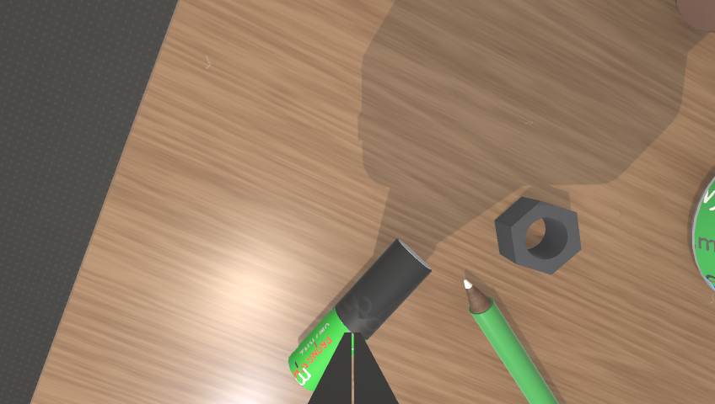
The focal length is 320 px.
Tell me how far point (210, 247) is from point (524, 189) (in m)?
0.131

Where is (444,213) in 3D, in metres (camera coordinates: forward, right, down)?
(0.132, 0.036, 0.005)

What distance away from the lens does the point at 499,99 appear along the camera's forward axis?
5.00 inches

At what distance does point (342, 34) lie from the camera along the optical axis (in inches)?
4.78

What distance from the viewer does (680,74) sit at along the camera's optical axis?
129 millimetres

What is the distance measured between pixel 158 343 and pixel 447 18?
0.176 meters

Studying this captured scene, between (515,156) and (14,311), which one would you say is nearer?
(515,156)

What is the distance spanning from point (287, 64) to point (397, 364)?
0.133 metres

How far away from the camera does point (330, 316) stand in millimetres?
123

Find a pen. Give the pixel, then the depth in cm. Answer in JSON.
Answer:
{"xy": [508, 347], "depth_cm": 13.0}

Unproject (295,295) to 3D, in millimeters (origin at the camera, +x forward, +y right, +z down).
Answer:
(135, -26, 40)

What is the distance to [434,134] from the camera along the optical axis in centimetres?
12.8

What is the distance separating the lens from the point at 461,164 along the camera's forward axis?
130 millimetres

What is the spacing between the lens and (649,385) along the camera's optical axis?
0.483 feet

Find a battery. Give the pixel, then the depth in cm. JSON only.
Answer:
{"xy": [359, 310], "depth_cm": 11.8}

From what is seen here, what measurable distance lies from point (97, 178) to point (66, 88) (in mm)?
221

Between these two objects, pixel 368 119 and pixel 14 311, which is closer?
pixel 368 119

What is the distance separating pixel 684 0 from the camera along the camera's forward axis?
120 mm

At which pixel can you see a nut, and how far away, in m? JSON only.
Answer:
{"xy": [553, 240], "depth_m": 0.129}

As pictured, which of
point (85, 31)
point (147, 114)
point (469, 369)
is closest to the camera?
point (147, 114)
